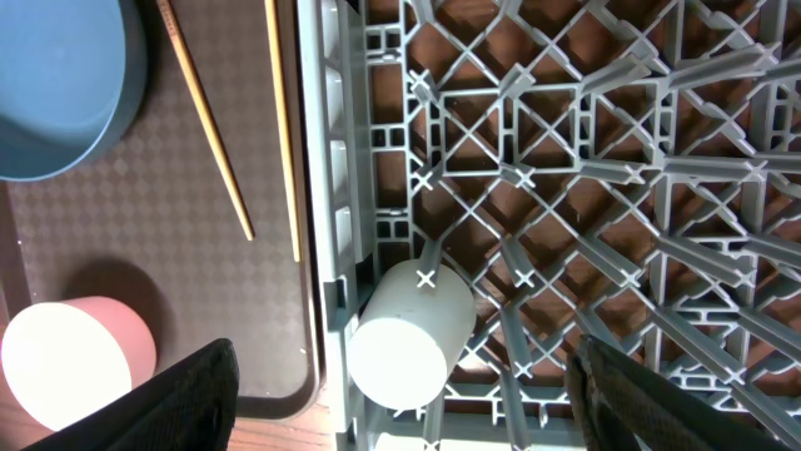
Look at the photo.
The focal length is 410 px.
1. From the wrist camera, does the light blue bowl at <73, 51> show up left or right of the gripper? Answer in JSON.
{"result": "left"}
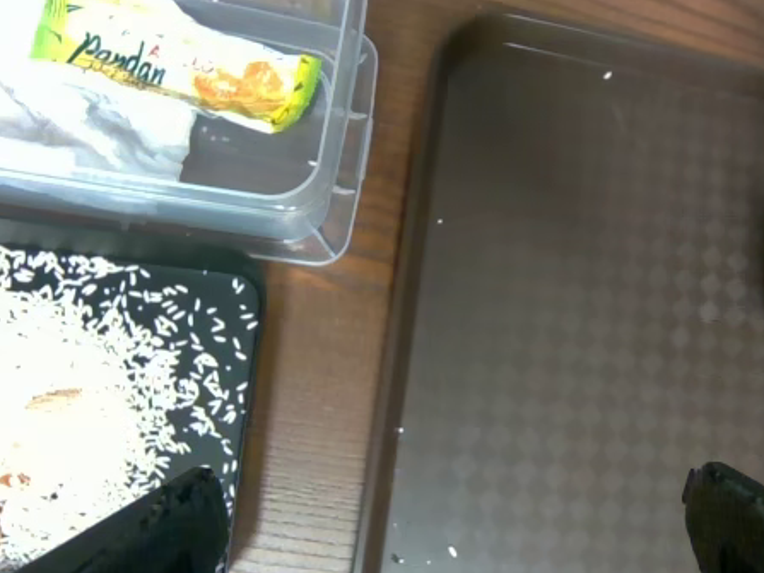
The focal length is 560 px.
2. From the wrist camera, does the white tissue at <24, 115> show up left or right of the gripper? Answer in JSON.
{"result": "left"}
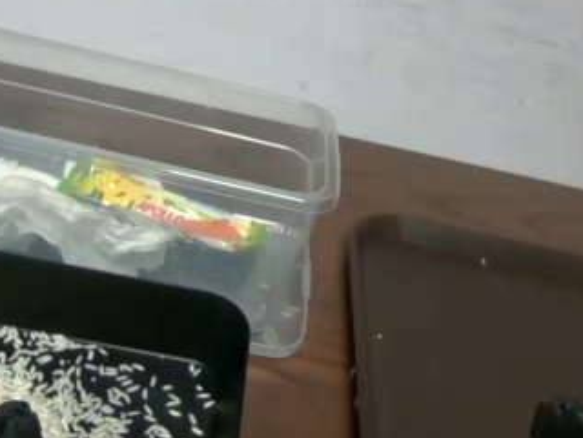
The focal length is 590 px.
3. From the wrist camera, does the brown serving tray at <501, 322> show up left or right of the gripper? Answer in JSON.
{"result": "right"}
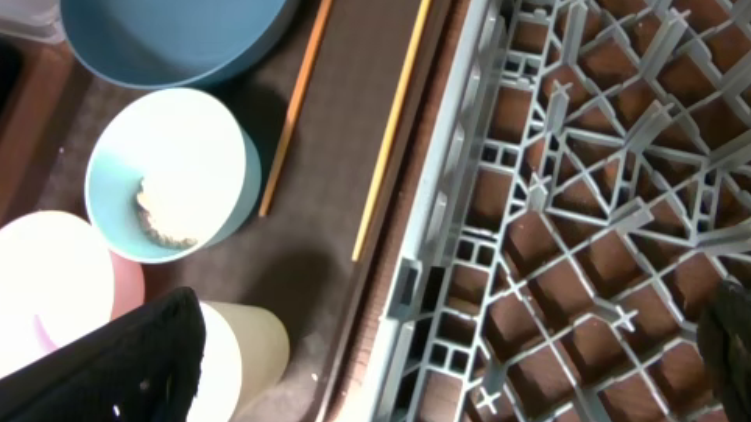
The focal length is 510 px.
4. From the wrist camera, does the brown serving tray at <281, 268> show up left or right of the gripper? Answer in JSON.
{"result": "left"}
